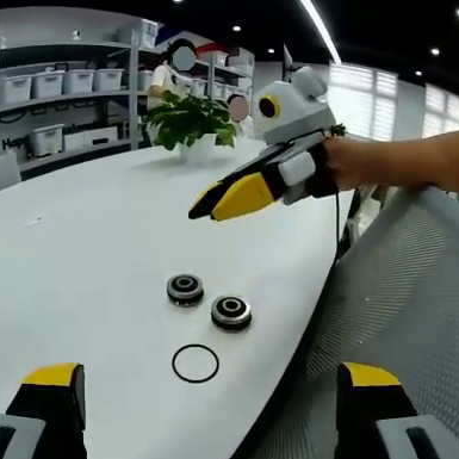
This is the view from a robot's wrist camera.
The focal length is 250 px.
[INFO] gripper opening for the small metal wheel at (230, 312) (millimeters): 41
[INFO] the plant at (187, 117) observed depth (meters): 0.823
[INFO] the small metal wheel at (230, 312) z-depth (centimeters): 25.4
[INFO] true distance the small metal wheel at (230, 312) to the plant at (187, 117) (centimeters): 80.3
